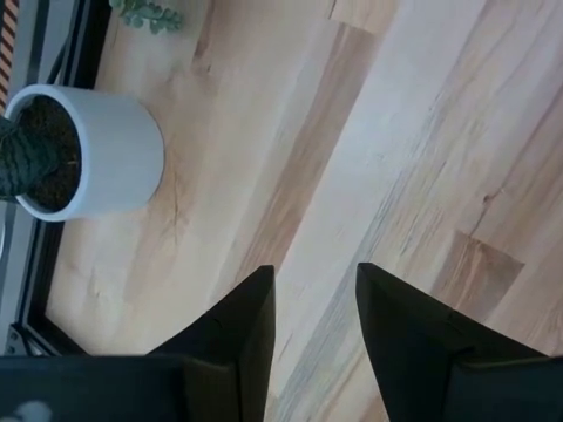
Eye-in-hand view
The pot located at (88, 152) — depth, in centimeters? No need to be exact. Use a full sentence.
The camera is separated from the pot located at (88, 152) by 25 cm.

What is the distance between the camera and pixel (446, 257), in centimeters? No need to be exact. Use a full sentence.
Pixel (446, 257) lies at roughly 23 cm from the camera.

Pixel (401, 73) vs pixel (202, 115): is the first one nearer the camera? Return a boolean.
True

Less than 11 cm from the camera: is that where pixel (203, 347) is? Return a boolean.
True

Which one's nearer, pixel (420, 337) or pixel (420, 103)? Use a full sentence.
Comparing pixel (420, 337) with pixel (420, 103), the nearer to the camera is pixel (420, 337).

